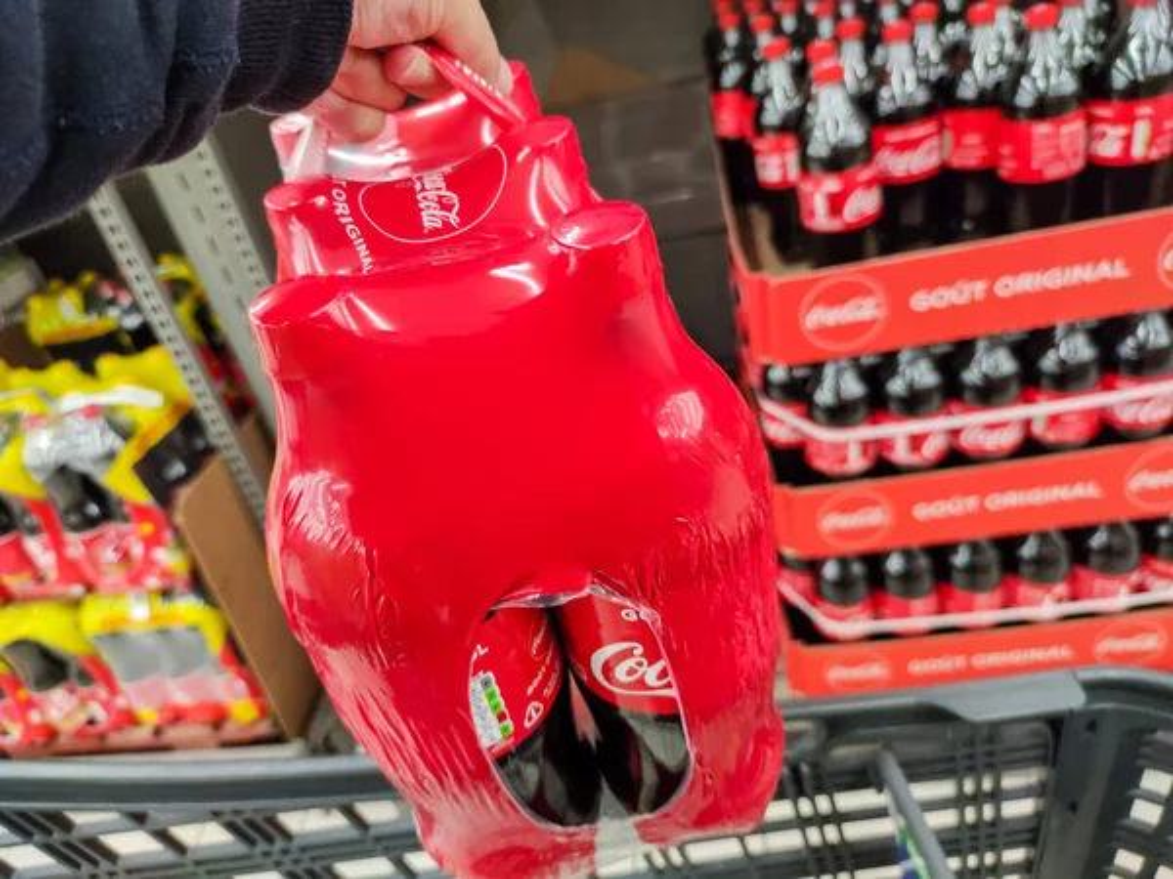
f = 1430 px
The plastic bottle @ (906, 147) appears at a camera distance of 1.54 m.
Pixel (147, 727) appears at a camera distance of 2.09 m.
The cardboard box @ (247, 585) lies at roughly 1.96 m from the camera.
